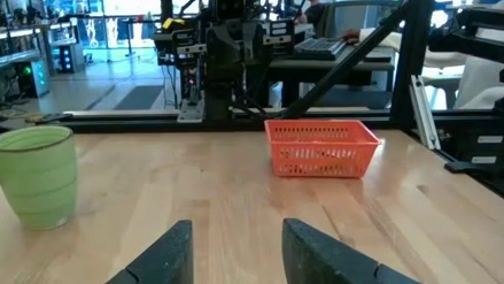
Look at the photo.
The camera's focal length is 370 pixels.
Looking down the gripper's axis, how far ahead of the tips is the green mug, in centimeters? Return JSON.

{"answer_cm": 26}

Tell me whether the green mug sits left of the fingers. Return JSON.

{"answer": true}

